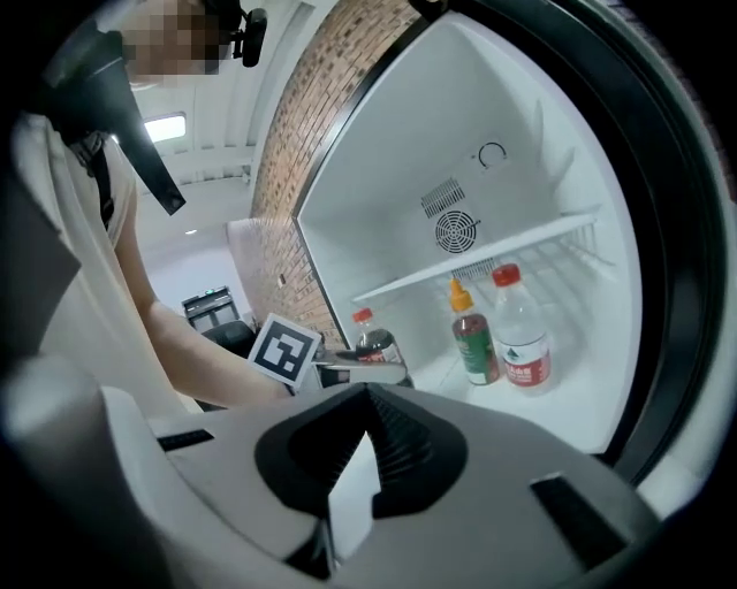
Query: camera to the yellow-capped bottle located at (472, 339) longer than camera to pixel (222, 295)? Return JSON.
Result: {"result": false}
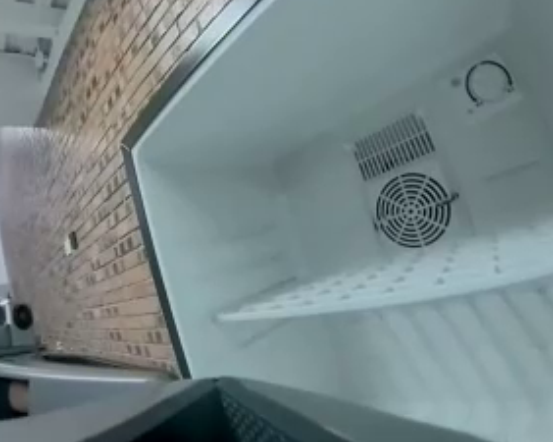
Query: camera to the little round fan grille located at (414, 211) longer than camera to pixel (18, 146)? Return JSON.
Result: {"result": false}
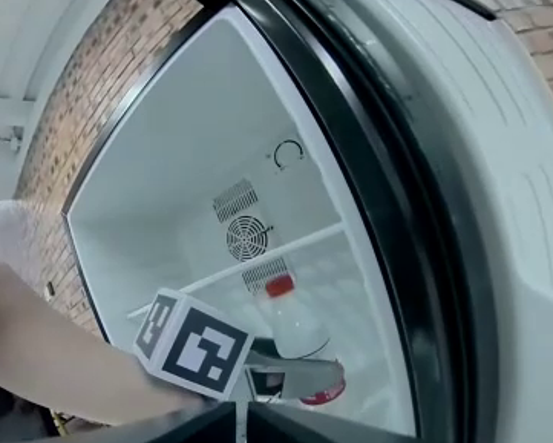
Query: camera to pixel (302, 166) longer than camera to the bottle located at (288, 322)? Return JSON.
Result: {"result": true}
